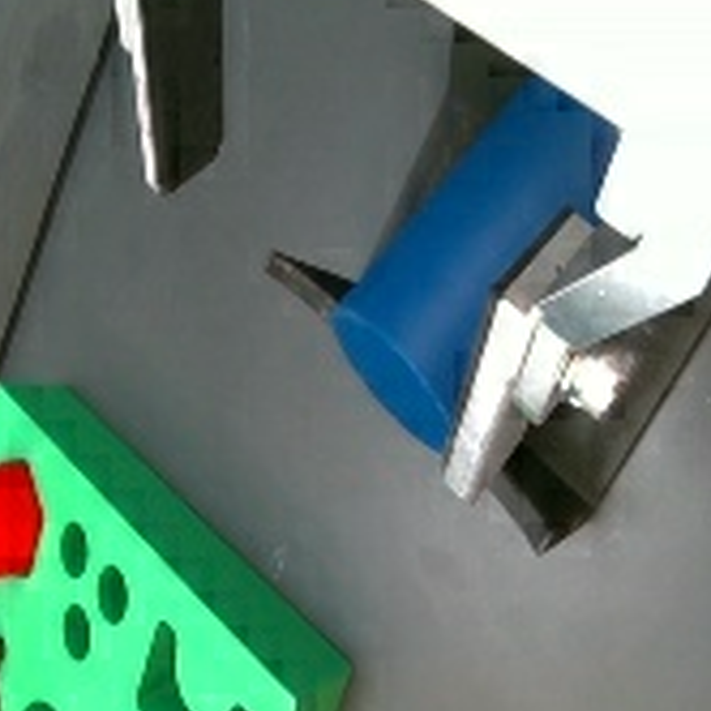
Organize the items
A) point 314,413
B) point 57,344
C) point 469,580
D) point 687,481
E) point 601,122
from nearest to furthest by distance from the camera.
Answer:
point 601,122
point 687,481
point 469,580
point 314,413
point 57,344

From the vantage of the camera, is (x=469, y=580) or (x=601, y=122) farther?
(x=469, y=580)

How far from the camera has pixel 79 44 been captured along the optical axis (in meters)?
0.386

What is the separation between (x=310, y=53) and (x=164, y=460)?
176 millimetres

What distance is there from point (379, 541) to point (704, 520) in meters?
0.125

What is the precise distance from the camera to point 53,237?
1.360ft

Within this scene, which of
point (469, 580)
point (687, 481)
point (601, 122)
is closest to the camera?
point (601, 122)

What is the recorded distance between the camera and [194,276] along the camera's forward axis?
14.12 inches

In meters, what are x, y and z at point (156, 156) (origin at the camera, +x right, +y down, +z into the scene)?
(-0.046, -0.034, 0.152)

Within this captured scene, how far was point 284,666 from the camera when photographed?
27.6 centimetres

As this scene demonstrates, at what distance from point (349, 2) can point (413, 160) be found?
69 millimetres

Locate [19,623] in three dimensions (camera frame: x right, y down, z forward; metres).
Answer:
(-0.184, 0.110, 0.341)

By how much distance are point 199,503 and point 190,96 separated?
22.6 centimetres

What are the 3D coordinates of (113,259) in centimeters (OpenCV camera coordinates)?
(-14.4, -4.3, 38.8)

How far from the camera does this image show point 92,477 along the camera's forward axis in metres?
0.325

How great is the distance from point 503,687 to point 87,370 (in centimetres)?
27.1

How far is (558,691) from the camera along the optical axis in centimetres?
26.3

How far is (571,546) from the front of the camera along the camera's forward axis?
265mm

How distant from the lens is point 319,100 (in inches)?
12.91

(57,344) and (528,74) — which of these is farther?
(57,344)

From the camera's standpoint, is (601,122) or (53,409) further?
(53,409)

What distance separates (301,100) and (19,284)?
21.8 centimetres

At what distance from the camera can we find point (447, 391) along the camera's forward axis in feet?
0.655
